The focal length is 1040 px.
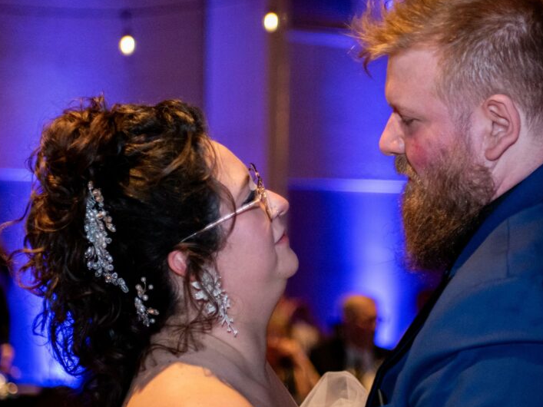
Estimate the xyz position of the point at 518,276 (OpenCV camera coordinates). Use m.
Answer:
(0.34, 0.10, 1.42)

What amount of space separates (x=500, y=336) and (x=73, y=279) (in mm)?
864

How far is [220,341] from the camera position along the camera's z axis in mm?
1936

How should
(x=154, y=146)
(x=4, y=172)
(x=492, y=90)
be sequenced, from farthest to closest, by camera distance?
(x=4, y=172), (x=154, y=146), (x=492, y=90)

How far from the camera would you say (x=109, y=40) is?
9.23 meters

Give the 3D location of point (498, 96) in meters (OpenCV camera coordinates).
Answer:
(0.35, -0.16, 1.57)

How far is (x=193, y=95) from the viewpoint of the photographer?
9.41 metres

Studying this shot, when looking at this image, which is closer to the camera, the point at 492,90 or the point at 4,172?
the point at 492,90

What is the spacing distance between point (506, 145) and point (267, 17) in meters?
6.28

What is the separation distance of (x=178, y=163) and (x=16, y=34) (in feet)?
23.9

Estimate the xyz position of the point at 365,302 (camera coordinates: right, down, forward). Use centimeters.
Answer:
(47, 50, 520)

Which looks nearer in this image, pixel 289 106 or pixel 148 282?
pixel 148 282

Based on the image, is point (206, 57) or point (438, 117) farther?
point (206, 57)

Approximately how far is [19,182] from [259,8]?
2.53m

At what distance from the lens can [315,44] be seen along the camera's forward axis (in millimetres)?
9031

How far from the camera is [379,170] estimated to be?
9.44 m

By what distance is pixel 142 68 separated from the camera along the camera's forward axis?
9310mm

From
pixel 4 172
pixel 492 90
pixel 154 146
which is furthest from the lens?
pixel 4 172

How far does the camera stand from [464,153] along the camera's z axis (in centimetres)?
161

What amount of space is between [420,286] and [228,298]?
293 inches

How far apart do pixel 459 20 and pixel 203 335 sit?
75cm

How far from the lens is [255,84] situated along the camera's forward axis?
8928mm

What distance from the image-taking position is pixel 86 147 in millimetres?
1897
